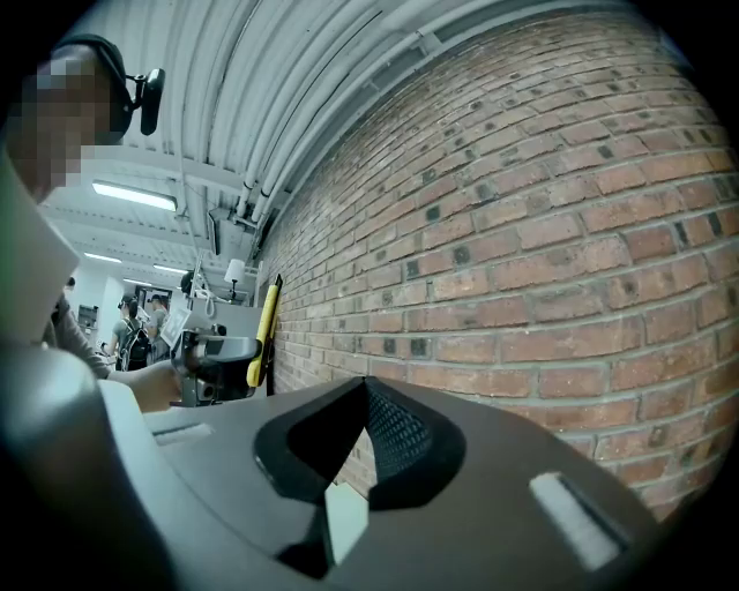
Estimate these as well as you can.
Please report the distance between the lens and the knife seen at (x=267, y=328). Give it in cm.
21.8
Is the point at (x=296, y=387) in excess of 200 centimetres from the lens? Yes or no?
no
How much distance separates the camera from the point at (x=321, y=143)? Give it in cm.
126.0
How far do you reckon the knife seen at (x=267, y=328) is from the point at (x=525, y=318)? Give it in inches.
15.2
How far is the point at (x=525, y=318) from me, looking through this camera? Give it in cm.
21.9
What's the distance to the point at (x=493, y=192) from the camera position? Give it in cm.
27.0
